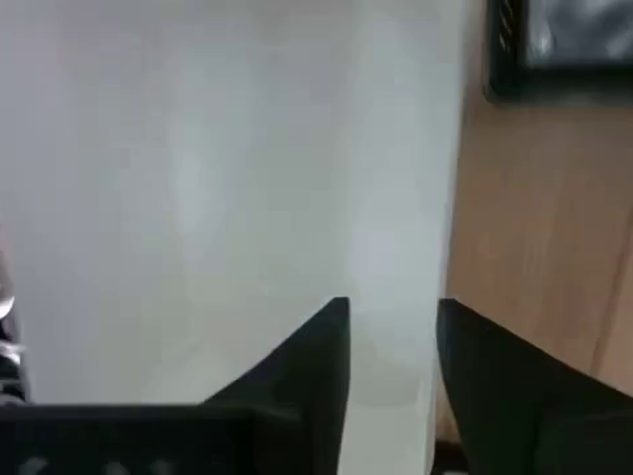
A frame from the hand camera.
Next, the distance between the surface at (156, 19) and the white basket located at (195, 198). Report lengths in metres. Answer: Roughly 0.080m.
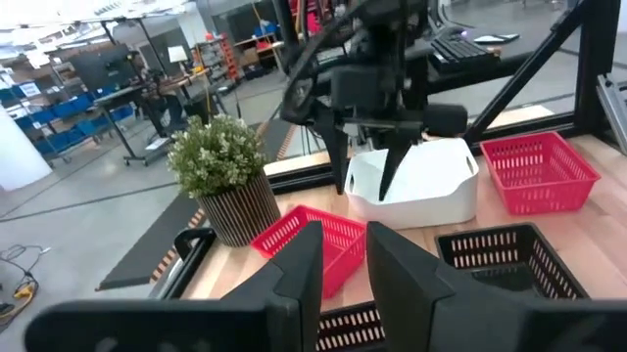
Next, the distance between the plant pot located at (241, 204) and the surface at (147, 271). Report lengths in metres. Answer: Roughly 2.047m.
